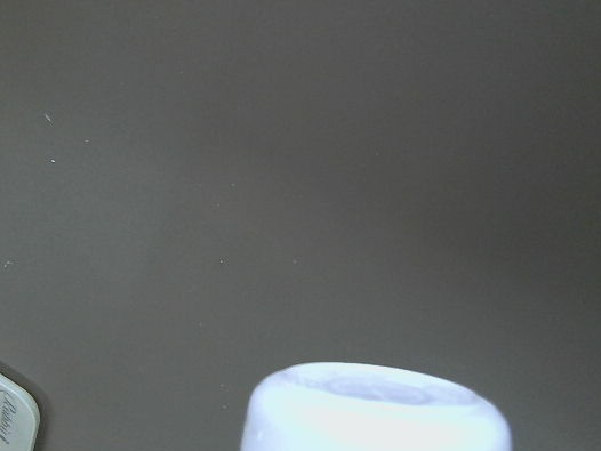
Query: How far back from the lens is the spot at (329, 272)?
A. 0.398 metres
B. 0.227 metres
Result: A.
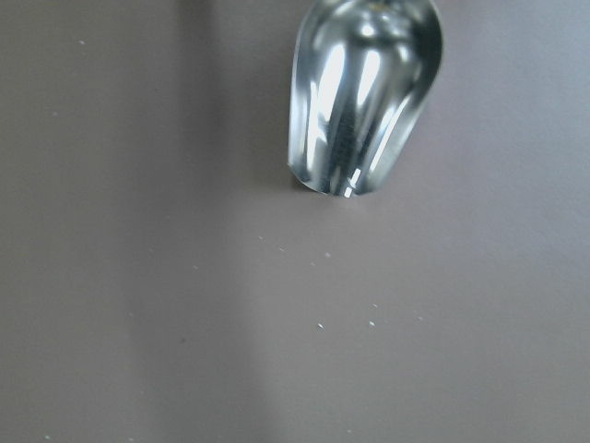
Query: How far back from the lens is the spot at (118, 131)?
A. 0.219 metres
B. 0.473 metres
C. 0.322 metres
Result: C.
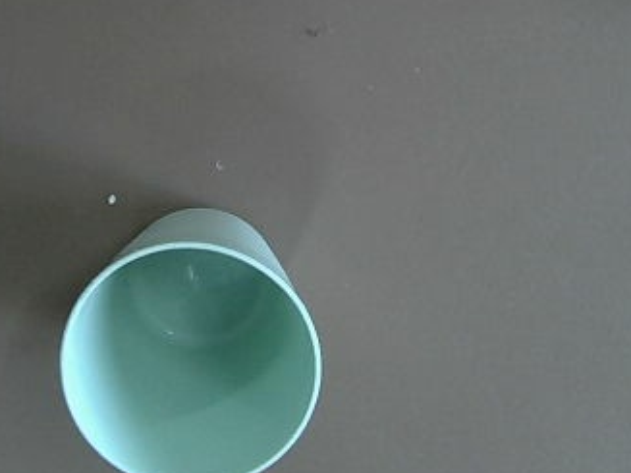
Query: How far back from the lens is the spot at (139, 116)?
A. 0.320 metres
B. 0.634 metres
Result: A.
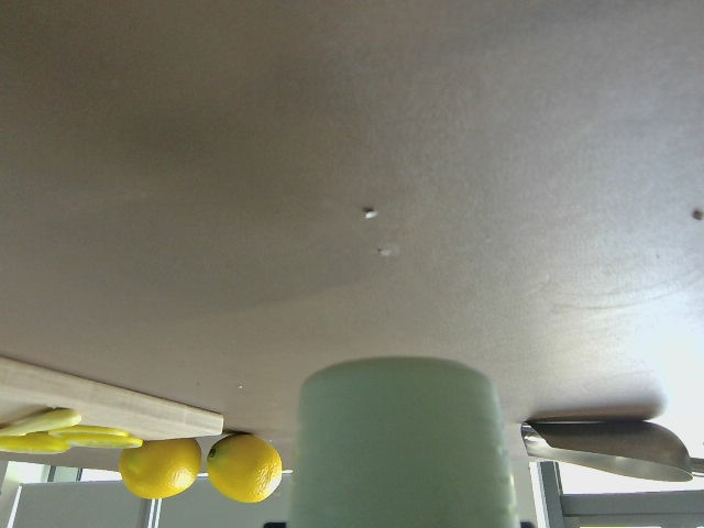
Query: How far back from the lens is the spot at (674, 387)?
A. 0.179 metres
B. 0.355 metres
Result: B.
